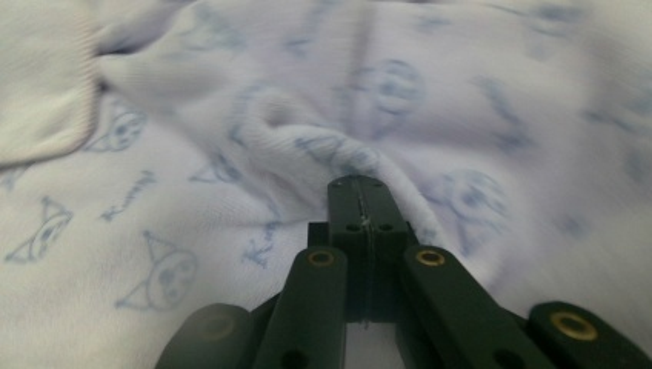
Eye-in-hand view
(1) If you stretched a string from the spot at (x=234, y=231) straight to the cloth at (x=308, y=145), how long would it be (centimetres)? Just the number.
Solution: 5.1
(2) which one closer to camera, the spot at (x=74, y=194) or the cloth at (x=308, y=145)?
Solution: cloth at (x=308, y=145)
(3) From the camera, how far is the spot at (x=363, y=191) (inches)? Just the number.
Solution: 4.0
